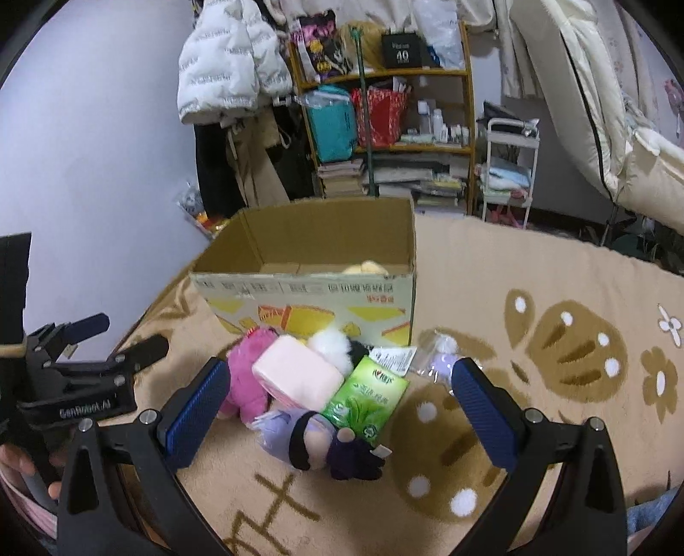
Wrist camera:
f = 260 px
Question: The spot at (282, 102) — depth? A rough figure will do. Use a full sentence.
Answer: In this image, the depth of the spot at (282, 102) is roughly 0.85 meters.

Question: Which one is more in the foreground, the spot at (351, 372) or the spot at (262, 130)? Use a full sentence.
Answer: Between the spot at (351, 372) and the spot at (262, 130), the one that comes first in depth is the spot at (351, 372).

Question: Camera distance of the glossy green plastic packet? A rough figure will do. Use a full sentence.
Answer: From where the picture was taken, the glossy green plastic packet is about 0.22 meters away.

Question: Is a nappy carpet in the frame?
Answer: Yes

